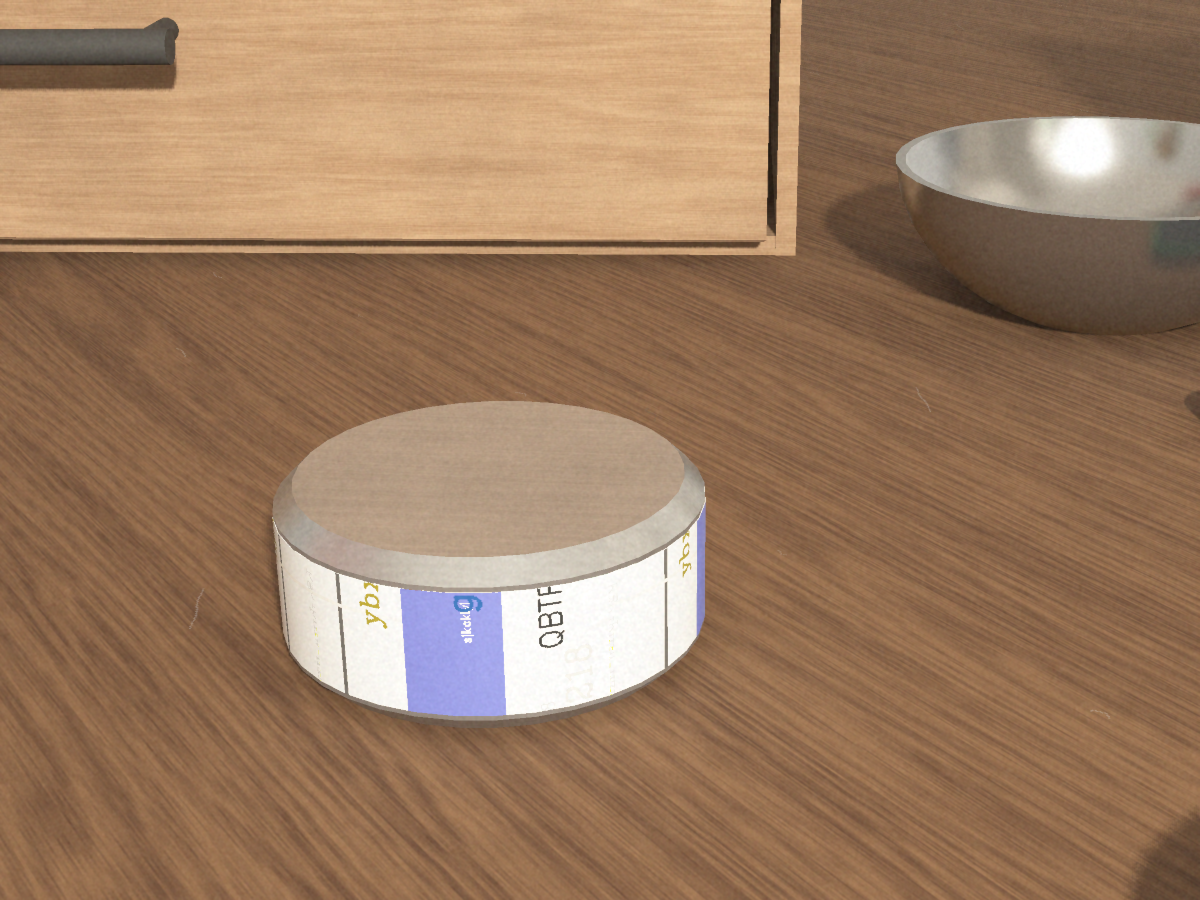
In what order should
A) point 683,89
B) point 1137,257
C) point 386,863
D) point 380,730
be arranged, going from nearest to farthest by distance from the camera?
point 386,863
point 380,730
point 1137,257
point 683,89

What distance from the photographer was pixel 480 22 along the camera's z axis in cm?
57.8

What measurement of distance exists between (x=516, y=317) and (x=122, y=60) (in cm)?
14.4

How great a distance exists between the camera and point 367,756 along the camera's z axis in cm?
32.8

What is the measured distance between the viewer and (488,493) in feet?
1.143

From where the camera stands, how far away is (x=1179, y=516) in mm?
416

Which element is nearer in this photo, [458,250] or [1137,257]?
[1137,257]

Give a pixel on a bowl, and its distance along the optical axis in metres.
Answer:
[1060, 248], 0.493 metres

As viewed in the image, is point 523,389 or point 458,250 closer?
point 523,389

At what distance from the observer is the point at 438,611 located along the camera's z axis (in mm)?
323

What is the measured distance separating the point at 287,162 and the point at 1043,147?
9.79 inches

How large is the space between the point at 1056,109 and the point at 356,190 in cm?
36.0

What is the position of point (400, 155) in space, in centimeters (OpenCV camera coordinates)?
(-6.5, -9.6, 59.7)

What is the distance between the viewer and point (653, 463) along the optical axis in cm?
36.0

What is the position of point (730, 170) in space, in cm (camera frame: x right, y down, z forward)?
(4.2, -9.1, 59.1)

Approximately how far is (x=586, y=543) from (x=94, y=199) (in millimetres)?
344

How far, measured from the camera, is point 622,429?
0.377 metres

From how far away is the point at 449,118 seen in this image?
591 mm
